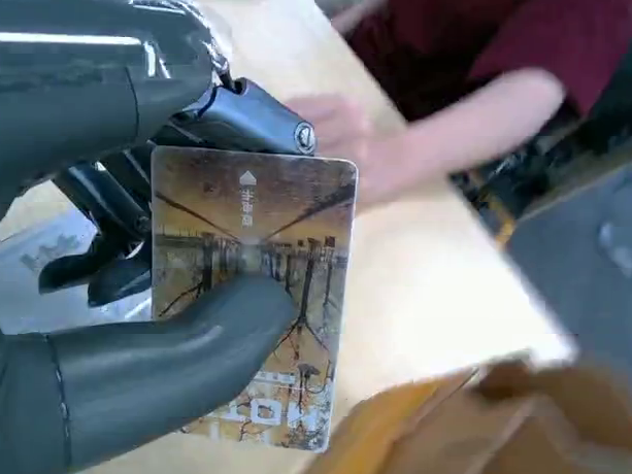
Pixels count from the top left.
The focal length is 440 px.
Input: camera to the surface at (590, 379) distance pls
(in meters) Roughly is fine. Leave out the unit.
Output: 0.17
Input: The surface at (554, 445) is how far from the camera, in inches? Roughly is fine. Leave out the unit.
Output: 6
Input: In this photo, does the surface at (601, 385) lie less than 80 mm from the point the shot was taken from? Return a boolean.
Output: false
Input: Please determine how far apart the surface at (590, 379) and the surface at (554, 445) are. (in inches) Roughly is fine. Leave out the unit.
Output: 1
